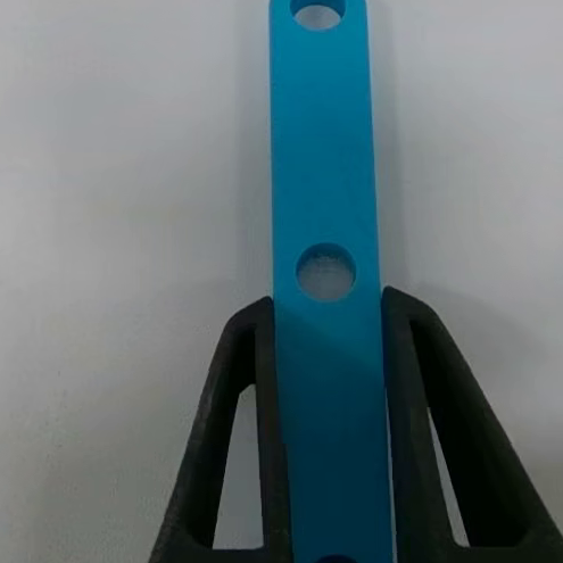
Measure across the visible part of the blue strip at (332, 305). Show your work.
Physical size ≈ 1.8 cm
Opposite edges: (275, 309), (380, 303)
Size in the image = sqrt((380 - 275)^2 + (309 - 303)^2) = 105 px
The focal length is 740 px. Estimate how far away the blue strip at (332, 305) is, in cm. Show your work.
Depth = focal length * physical size / size in the image = 740 * 1.8 / 105 = 12.7 cm
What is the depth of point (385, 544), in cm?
11.7
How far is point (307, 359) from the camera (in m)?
0.12
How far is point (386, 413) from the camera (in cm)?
12.1
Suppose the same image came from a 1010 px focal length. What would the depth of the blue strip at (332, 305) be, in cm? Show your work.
Depth = focal length * physical size / size in the image = 1010 * 1.8 / 105 = 17.3 cm
